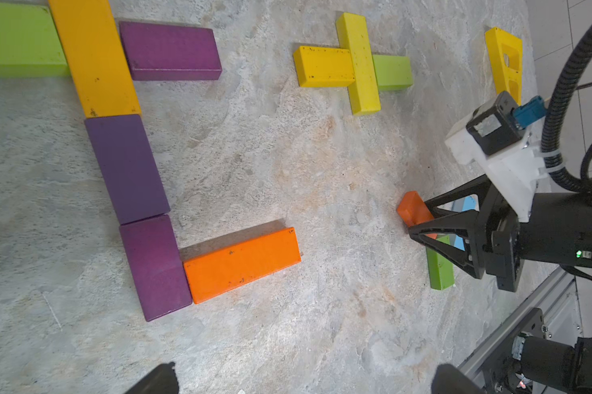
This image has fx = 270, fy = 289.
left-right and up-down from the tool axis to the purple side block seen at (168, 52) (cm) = left 9; up 10
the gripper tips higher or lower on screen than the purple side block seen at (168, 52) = lower
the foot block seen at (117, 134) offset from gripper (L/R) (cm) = left 11
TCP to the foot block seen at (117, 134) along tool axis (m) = 0.10
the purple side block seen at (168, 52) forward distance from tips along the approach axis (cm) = 14
